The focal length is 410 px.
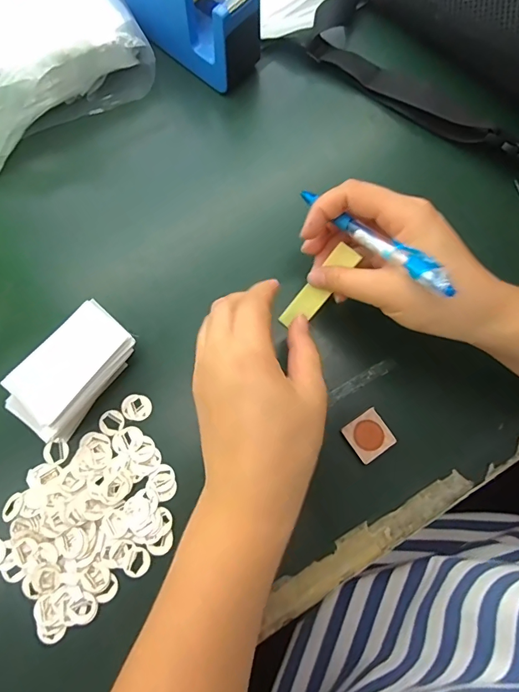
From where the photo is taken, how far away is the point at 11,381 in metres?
0.268

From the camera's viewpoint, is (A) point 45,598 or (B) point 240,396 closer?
(B) point 240,396

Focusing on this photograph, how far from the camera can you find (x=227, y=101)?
1.220ft

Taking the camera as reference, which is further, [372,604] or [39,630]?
[372,604]

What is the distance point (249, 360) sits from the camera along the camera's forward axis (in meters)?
0.223

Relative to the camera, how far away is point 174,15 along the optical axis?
320 mm

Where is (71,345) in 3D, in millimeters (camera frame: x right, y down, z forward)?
(-129, -1, 278)

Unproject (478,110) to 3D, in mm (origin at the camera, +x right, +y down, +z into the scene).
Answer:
(205, -222, 375)

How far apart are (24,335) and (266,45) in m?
0.437

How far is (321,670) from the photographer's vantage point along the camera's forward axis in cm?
34.5

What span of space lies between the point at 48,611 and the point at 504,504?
1.734 feet

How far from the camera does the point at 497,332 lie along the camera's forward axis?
0.804 feet

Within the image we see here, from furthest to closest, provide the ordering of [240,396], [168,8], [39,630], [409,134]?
1. [409,134]
2. [168,8]
3. [39,630]
4. [240,396]

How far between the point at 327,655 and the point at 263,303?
0.290 meters

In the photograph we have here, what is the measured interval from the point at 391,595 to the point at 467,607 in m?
0.063

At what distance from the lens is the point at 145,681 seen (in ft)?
0.706

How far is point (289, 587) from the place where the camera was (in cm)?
28.8

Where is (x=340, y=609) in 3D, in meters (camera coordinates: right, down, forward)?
(0.064, 0.208, 0.349)

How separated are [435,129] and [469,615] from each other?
36.9 centimetres

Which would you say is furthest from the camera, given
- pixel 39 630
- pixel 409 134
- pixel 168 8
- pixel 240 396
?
pixel 409 134

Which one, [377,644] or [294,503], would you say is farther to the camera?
[377,644]

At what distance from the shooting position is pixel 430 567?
0.313 m

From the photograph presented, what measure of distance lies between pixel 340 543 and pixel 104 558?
0.161 m
